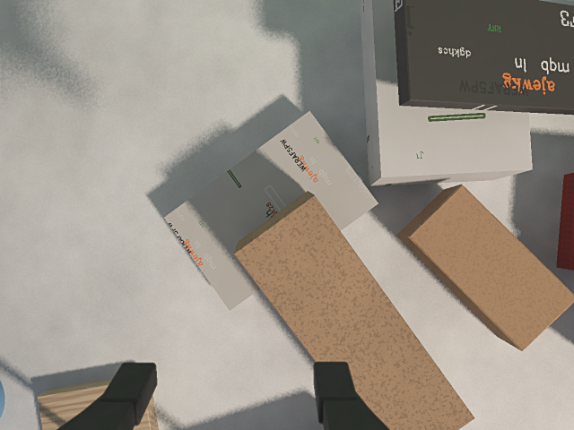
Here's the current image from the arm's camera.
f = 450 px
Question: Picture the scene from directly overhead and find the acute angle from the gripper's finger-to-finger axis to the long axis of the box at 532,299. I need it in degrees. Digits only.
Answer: 46

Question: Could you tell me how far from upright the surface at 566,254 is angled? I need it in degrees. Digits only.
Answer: 0

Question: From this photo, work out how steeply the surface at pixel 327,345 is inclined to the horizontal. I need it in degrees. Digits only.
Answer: 10

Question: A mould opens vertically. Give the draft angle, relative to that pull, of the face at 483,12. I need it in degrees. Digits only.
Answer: 68

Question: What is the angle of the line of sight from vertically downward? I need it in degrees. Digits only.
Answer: 4

